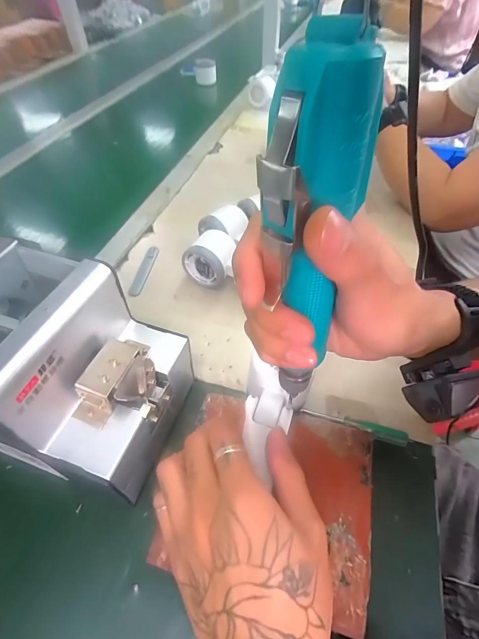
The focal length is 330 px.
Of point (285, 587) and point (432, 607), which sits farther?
point (432, 607)

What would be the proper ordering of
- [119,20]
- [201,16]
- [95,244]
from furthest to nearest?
[201,16] → [119,20] → [95,244]

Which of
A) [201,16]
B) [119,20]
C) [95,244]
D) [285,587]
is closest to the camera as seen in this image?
[285,587]

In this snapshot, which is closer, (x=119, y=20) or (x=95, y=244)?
(x=95, y=244)

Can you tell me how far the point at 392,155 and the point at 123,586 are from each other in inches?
23.94

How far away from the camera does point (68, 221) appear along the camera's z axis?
119.3 cm

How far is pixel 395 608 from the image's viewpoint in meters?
0.234

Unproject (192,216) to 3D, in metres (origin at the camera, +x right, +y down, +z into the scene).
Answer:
(-0.073, -0.160, 0.515)

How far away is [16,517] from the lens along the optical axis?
27.0 cm

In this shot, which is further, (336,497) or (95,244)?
(95,244)

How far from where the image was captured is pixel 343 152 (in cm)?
11.8

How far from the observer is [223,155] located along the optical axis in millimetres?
663

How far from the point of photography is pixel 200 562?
183 mm

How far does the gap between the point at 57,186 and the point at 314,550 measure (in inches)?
49.85

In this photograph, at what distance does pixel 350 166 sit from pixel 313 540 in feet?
0.638

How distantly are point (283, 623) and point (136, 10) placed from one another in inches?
79.82

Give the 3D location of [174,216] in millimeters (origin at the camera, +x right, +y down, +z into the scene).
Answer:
(-102, -162, 522)

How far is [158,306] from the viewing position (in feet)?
1.343

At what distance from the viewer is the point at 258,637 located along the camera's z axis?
160 mm

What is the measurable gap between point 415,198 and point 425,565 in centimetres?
27.0

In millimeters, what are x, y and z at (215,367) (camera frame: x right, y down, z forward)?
(-26, 52, 359)

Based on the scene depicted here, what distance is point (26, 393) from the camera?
20.0 centimetres

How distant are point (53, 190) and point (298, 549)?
1267mm
